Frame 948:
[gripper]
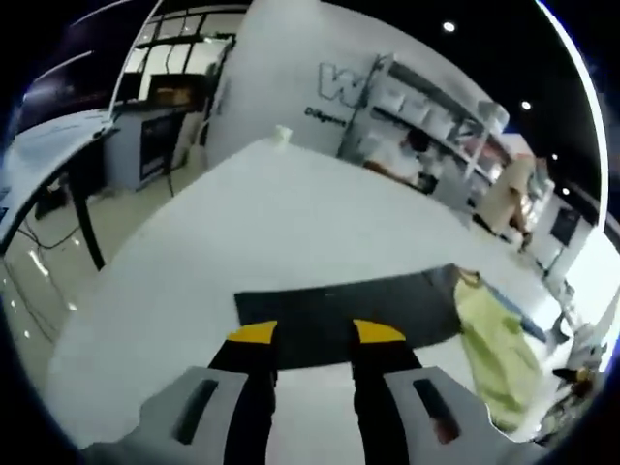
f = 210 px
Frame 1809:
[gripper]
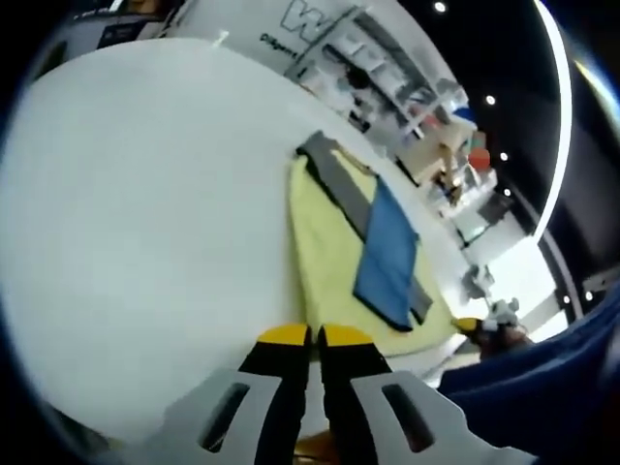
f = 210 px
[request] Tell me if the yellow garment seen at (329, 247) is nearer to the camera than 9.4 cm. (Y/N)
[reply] N
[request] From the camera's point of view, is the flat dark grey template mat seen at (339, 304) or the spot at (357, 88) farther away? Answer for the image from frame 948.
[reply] the spot at (357, 88)
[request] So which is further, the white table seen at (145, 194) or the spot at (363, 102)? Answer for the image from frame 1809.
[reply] the spot at (363, 102)
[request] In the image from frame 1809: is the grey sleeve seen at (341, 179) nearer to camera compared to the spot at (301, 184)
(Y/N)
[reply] N
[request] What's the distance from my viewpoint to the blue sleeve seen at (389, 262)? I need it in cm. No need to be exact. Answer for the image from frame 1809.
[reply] 27 cm
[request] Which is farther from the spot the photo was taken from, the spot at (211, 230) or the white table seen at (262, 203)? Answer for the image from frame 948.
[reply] the white table seen at (262, 203)
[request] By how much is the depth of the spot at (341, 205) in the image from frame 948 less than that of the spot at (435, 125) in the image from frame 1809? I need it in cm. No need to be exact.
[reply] 214 cm
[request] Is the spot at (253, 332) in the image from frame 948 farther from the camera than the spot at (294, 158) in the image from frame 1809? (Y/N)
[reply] N
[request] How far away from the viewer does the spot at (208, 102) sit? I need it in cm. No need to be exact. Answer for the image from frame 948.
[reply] 172 cm
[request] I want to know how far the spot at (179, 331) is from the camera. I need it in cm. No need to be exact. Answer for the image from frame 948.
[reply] 14 cm
